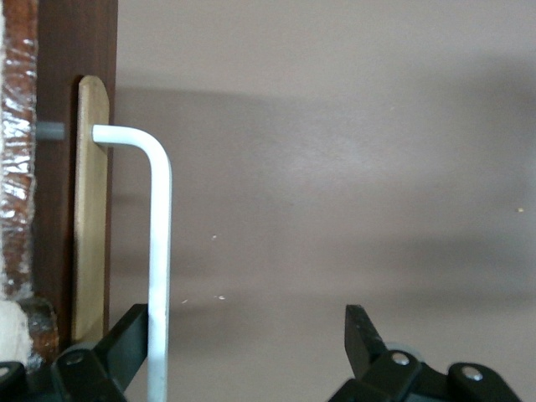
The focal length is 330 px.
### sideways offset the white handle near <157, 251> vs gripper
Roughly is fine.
0.04 m to the left

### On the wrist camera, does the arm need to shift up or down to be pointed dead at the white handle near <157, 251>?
Up

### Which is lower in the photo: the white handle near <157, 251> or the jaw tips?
The jaw tips

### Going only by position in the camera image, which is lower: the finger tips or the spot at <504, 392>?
The spot at <504, 392>

